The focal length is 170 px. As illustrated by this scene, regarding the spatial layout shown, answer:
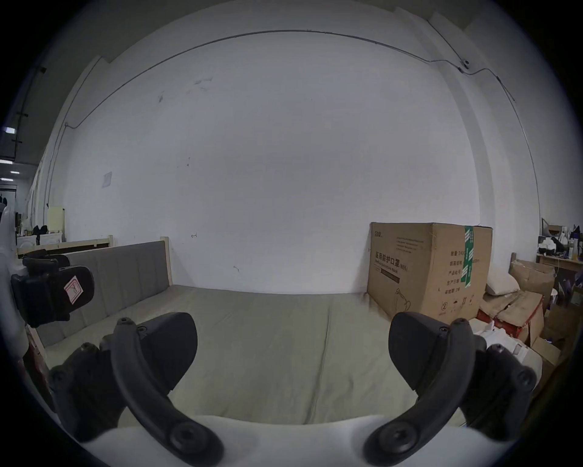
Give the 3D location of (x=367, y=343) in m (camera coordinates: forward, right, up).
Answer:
(0.563, 0.306, -0.444)

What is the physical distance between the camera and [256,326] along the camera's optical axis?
71.5cm

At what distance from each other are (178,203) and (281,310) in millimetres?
1073

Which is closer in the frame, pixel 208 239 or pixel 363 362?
pixel 363 362

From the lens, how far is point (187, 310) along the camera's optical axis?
30.59 inches

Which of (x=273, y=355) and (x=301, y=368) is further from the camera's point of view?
(x=273, y=355)

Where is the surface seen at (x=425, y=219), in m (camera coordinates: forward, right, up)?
(1.104, 1.073, 0.110)

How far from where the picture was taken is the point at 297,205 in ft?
3.697

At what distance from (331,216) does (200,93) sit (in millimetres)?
1587

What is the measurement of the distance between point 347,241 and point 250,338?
2.763ft

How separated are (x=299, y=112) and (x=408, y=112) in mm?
986

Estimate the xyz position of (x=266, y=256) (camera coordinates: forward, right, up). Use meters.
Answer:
(1.146, -0.171, -0.152)

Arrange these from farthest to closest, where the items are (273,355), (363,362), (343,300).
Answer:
(343,300) → (273,355) → (363,362)

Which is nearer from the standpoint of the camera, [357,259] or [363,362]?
[363,362]

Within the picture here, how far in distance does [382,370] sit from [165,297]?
1238 millimetres

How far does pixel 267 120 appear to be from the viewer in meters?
1.090

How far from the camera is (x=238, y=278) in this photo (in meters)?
1.155

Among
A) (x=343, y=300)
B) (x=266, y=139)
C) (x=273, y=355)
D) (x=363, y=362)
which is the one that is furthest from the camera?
(x=266, y=139)

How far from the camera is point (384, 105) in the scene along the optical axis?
104.2 cm

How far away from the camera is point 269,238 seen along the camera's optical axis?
1.140 m

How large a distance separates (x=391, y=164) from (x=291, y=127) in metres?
0.786

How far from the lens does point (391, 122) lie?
41.52 inches

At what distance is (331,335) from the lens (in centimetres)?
65.2
